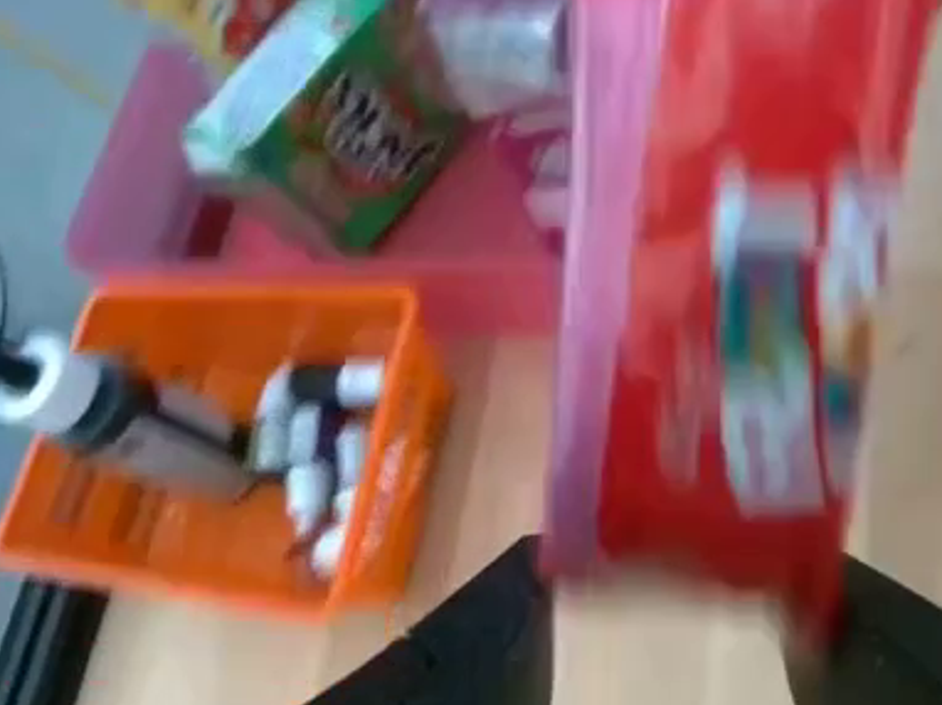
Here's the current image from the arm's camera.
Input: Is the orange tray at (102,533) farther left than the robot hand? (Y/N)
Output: Y
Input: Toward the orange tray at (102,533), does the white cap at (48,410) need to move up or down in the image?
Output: Down
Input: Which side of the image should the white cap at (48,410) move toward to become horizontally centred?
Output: Right
